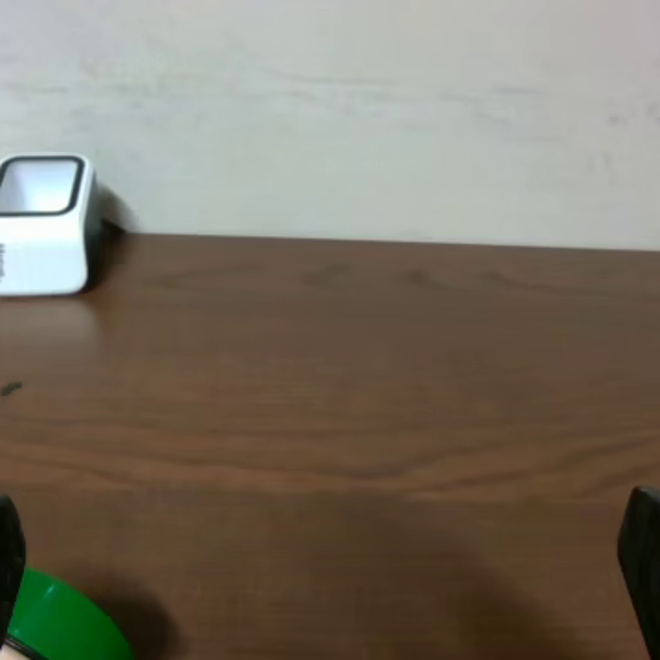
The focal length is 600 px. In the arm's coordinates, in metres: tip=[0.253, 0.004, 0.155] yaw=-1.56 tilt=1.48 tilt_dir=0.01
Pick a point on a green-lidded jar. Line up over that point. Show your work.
Green-lidded jar: pixel (61, 629)
Spot straight below the gripper: below the image
Offset right in the image ≈ -0.079 m
Offset up in the image ≈ 0.052 m
Image right, in the arm's axes = (cos(yaw), sin(yaw)) = (cos(-1.56), sin(-1.56)) = (0.011, -1.000)
Image up, in the arm's axes = (-sin(yaw), cos(yaw)) = (1.000, 0.011)
Move = offset right × image right + offset up × image up = -0.079 × (0.011, -1.000) + 0.052 × (1.000, 0.011) = (0.051, 0.080) m
Goal = tip + move = (0.253, 0.004) + (0.051, 0.080) = (0.304, 0.084) m
Length of the move = √(0.051² + 0.080²) = 0.095 m
Lined up already (within 0.02 m)? 0.095 ≥ 0.02, so no
